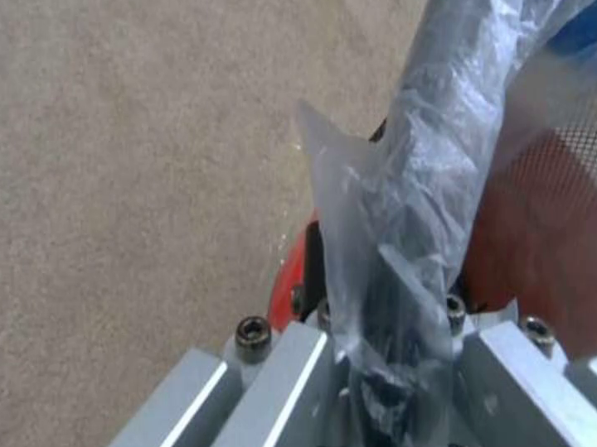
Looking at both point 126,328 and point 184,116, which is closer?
point 126,328

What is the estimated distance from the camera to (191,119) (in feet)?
1.530

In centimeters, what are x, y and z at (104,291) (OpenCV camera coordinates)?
(-16.9, 4.4, 36.6)

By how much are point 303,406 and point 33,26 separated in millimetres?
526

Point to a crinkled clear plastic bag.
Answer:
[435,132]

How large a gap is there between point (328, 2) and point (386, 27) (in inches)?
3.85

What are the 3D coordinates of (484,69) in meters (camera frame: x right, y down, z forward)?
(0.047, -0.029, 0.098)

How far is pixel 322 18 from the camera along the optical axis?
0.601 m

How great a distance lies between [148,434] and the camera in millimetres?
71

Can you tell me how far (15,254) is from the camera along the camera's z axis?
14.24 inches

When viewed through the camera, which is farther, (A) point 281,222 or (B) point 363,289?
(A) point 281,222

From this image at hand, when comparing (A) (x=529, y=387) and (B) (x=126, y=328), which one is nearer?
(A) (x=529, y=387)

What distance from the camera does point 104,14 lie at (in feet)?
1.642

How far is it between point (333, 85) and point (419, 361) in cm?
48.4

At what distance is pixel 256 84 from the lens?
513 mm

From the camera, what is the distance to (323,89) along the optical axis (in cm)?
53.9

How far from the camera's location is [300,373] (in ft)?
0.261

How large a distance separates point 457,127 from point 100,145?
1.341 feet
